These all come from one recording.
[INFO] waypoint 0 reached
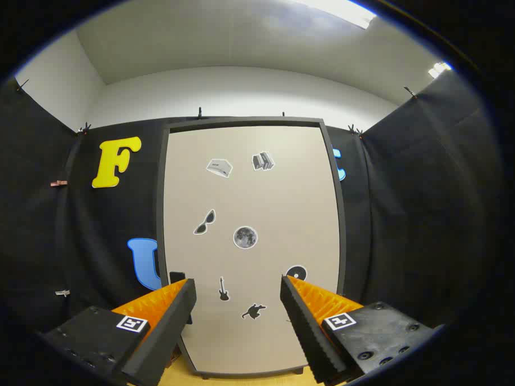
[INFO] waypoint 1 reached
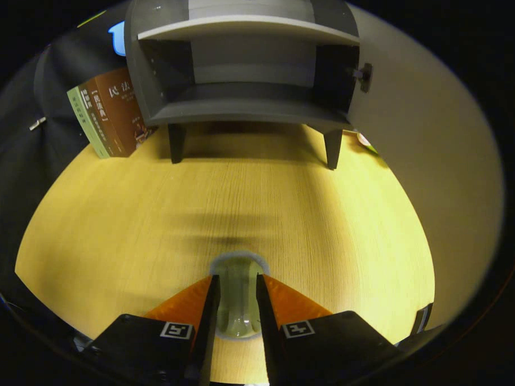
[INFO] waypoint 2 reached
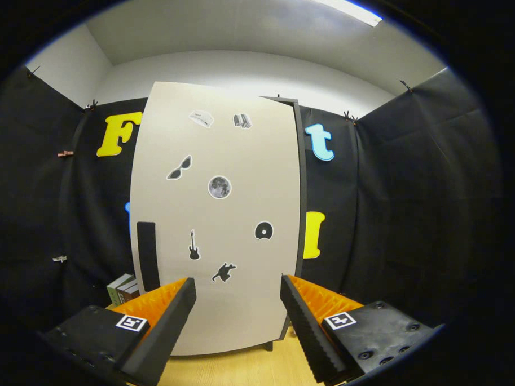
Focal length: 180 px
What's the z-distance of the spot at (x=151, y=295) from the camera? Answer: It's 92mm away.
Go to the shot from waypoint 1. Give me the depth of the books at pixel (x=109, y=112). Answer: I'd estimate 275mm.
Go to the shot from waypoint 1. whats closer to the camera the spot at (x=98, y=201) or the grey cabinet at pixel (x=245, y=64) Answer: It's the spot at (x=98, y=201).
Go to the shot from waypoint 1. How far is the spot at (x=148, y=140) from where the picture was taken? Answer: 422mm, roughly.
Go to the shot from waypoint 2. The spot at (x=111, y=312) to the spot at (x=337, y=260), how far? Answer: Around 1285mm, point to point.
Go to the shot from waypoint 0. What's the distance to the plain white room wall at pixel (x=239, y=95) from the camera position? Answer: Roughly 1282mm from the viewpoint.
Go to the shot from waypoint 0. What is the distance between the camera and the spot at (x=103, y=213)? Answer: About 780mm from the camera.
